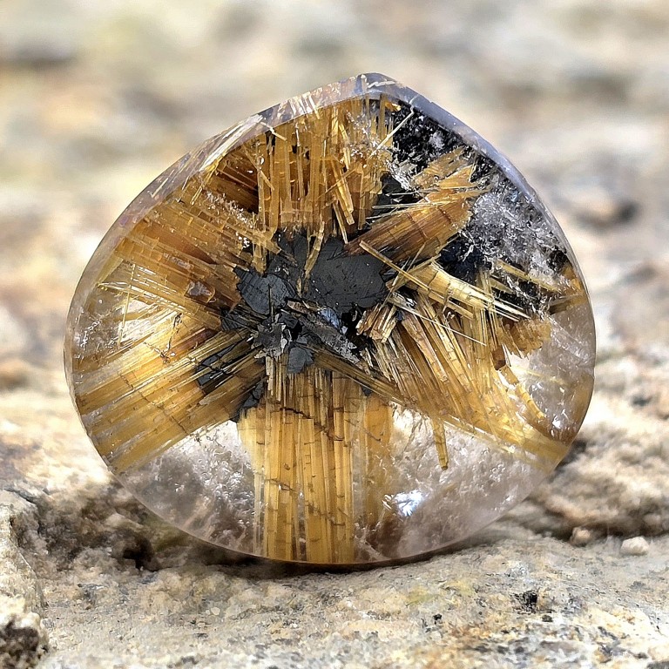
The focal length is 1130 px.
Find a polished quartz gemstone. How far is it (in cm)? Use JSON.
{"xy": [332, 331], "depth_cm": 4.5}
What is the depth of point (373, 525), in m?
0.048
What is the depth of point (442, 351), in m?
0.045
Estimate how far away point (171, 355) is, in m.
0.046
